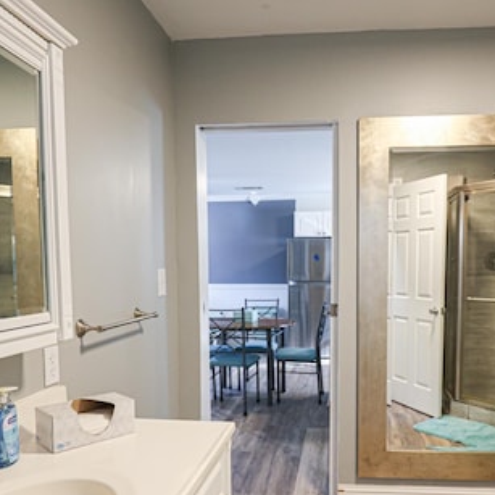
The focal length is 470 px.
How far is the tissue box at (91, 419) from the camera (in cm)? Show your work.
Opposite edges: (35, 432), (135, 411)
Physical size ≈ 27.4 cm
Size in pixels = √((135 − 35)² + (432 − 411)²) = 102 px
Distance = focal length × physical size / size in pixels = 470 × 27.4 / 102 = 126.3 cm
